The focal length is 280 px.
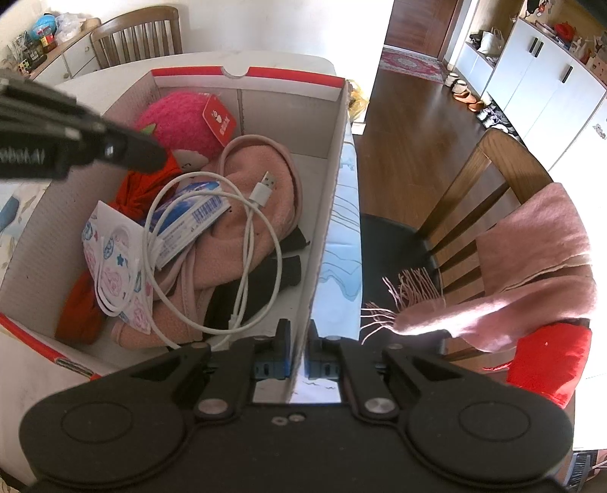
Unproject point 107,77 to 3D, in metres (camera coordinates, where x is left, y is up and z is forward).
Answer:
(0.422, 0.407, 0.417)

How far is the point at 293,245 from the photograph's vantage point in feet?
0.820

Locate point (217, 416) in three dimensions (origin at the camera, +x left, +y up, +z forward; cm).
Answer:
(1.7, -3.3, 5.2)

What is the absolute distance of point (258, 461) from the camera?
4.1 centimetres

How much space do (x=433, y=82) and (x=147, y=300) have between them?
106.55 inches

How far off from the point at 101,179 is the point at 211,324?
17.1 centimetres

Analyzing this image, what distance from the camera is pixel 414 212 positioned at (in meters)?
1.209

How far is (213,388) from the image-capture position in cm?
6.3

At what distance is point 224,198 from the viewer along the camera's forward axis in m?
0.208

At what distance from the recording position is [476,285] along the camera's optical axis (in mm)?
543

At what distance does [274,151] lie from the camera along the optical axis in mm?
247

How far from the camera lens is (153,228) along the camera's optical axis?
0.176m

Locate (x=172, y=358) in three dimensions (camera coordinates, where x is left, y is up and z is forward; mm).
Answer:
(38, -29, 75)

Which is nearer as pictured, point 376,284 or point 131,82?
point 131,82

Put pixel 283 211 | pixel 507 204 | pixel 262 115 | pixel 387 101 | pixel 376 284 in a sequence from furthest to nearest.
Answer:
pixel 387 101
pixel 507 204
pixel 376 284
pixel 262 115
pixel 283 211

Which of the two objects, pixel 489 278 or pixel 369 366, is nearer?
pixel 369 366

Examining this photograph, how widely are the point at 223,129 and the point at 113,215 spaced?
5.38 inches

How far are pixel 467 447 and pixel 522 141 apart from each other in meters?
2.277

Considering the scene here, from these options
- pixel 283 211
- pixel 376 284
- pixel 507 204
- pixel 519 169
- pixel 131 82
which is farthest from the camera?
pixel 507 204

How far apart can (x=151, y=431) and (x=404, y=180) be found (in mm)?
1443

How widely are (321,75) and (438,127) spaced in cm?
179.8

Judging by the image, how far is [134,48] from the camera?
2.707 feet

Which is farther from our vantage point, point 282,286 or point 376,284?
point 376,284
